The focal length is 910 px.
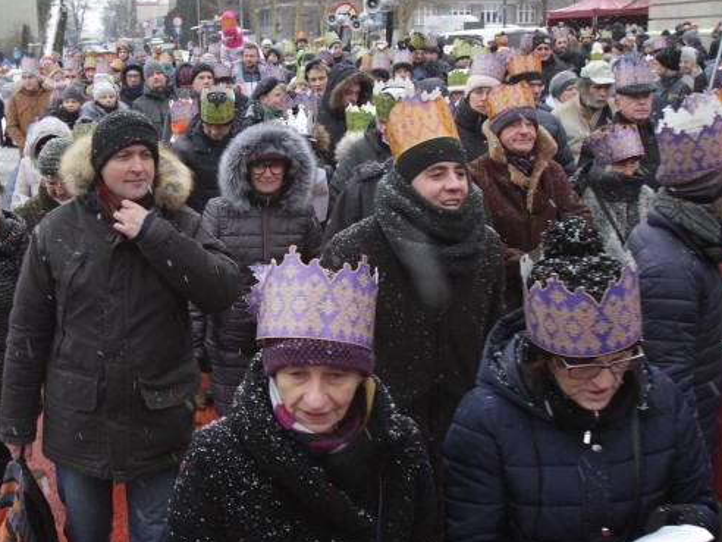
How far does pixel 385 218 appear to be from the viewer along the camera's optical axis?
3.65 m

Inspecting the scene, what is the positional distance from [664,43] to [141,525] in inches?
731

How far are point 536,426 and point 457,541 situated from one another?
1.24 feet

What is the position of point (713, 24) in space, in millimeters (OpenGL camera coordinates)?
(9747, 6846, -26091)

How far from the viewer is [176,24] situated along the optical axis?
35874 millimetres

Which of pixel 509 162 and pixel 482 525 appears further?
pixel 509 162

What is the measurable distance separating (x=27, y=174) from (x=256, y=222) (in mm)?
2808

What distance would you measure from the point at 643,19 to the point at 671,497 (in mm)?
38891

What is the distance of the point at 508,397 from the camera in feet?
8.25

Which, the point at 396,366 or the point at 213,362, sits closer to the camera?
the point at 396,366

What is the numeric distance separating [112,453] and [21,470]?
40 centimetres

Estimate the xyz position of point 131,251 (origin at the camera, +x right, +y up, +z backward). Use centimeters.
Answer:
(-87, 7, -339)

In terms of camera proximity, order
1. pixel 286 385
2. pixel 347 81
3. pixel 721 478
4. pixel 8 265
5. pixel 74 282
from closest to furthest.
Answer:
1. pixel 286 385
2. pixel 74 282
3. pixel 721 478
4. pixel 8 265
5. pixel 347 81

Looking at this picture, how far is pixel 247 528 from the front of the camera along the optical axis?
2279mm

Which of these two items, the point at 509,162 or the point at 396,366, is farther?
the point at 509,162

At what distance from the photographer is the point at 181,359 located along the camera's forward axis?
3.58 meters

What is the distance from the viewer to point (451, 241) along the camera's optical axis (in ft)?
11.8

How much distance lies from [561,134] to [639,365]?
14.5 ft

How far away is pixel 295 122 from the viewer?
875 centimetres

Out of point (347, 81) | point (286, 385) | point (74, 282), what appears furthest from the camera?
point (347, 81)

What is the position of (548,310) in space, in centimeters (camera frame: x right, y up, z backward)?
(49, -10, -246)

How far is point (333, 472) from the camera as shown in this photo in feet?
7.37

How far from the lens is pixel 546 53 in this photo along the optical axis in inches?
535
